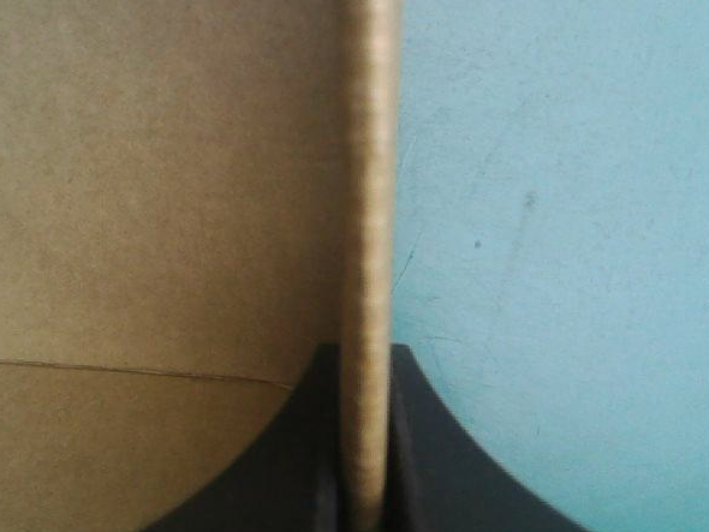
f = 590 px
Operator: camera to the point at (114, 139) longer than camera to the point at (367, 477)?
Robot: yes
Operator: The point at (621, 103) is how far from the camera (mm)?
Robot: roughly 327 millimeters
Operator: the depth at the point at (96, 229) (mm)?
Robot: roughly 168 millimeters
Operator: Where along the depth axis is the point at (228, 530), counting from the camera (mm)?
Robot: roughly 63 millimeters
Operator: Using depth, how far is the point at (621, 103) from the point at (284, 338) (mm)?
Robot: roughly 252 millimeters
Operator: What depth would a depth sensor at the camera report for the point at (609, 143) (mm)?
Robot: roughly 326 millimeters
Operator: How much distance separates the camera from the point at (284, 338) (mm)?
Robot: roughly 175 millimeters
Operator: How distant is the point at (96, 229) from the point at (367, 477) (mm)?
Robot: roughly 117 millimeters
